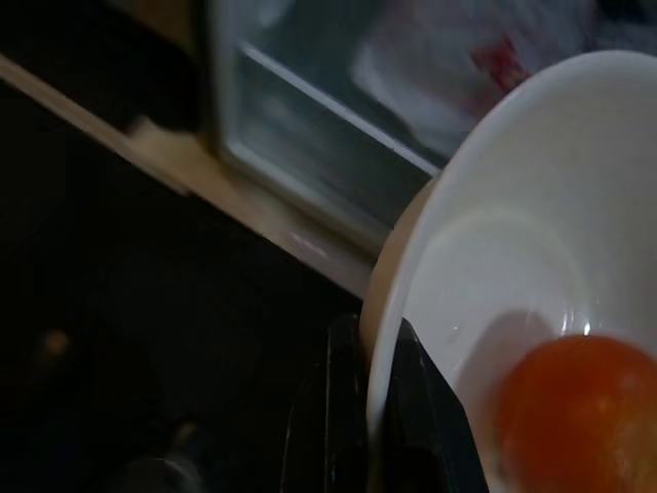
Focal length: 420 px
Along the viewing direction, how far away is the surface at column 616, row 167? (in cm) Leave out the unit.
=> 12.9
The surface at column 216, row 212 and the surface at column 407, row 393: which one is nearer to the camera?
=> surface at column 407, row 393
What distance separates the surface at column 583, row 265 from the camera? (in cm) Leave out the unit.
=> 15.1
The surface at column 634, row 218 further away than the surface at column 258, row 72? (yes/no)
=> No
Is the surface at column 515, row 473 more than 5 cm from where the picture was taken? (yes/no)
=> Yes
